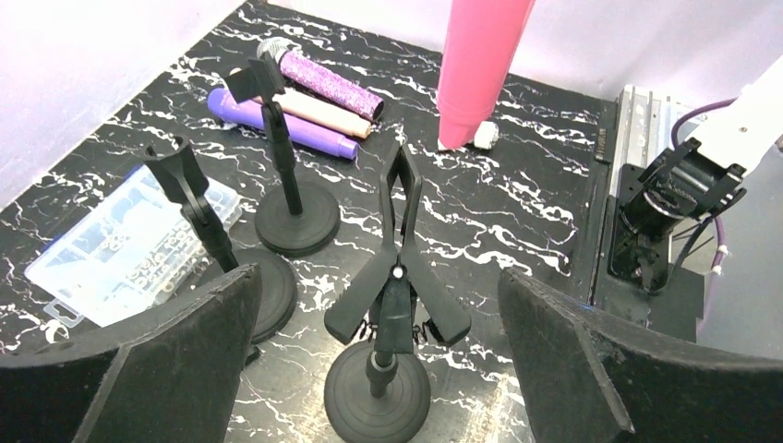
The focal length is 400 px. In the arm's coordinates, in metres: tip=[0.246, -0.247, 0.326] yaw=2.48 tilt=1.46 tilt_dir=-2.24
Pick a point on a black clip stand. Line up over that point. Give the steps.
Black clip stand: at (376, 401)
Going straight down, the gripper lands at: (377, 272)
Gap right in the image ≈ 0.010 m
Gap up in the image ≈ 0.005 m, after correcting for the viewing angle (in raw pixels, the point is below the landing spot)
Image right, in the arm's axes = (cos(yaw), sin(yaw)) = (cos(2.48), sin(2.48)) = (-0.789, 0.614)
Image up, in the arm's axes = (-sin(yaw), cos(yaw)) = (-0.614, -0.789)
Move = gap right × image right + gap up × image up = 0.010 × (-0.789, 0.614) + 0.005 × (-0.614, -0.789) = (-0.011, 0.002) m
New position = tip + move = (0.246, -0.247) + (-0.011, 0.002) = (0.235, -0.245) m
Distance to move = √((-0.011)² + 0.002²) = 0.011 m
Lined up to begin with (within 0.02 m)? 0.011 < 0.02, so yes
